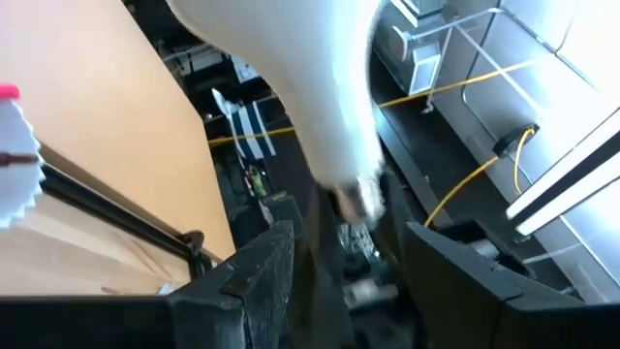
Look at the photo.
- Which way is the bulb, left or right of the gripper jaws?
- Left
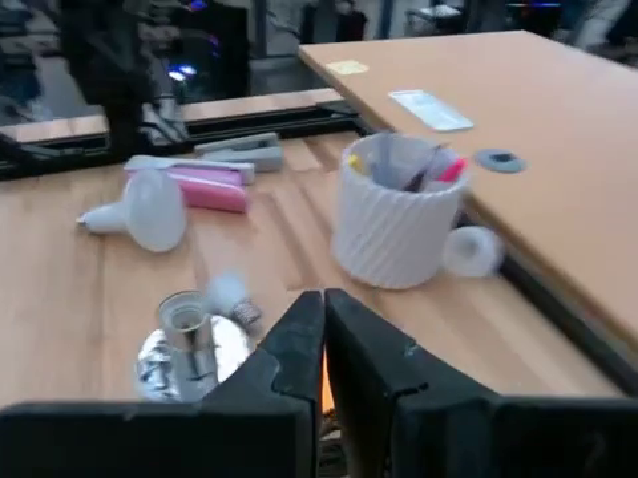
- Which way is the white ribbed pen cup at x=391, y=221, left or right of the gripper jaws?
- Right
